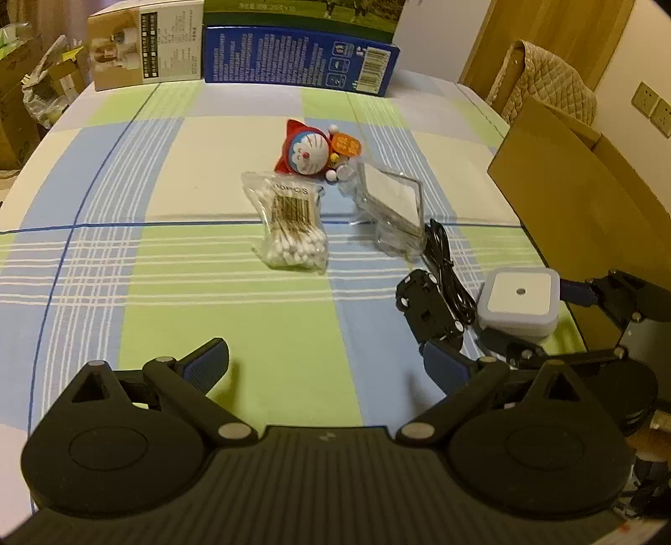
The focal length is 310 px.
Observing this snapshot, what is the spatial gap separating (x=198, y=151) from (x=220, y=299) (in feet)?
0.570

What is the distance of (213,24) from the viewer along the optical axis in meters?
0.307

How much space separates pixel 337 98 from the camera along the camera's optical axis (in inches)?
16.15

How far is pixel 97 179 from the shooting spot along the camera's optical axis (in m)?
0.240

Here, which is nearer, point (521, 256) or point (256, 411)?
point (256, 411)

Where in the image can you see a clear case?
[394,197]

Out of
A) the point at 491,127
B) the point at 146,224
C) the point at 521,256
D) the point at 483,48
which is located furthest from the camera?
the point at 483,48

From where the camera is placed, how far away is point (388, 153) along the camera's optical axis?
34.4 cm

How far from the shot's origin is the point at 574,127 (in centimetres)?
30.8

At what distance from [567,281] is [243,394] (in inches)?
10.04

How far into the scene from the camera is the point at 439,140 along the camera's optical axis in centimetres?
39.6

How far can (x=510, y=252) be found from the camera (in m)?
0.291

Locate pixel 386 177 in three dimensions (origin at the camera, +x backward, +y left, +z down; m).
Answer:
(-0.263, -0.052, -0.078)

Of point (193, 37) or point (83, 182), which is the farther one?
point (193, 37)

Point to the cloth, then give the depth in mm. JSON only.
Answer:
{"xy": [176, 293], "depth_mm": 197}

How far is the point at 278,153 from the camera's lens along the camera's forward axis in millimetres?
305

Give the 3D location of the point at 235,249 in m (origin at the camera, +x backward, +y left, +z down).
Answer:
(-0.228, 0.069, -0.013)

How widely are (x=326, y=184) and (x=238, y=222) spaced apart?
9.3 cm

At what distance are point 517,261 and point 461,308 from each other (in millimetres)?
127
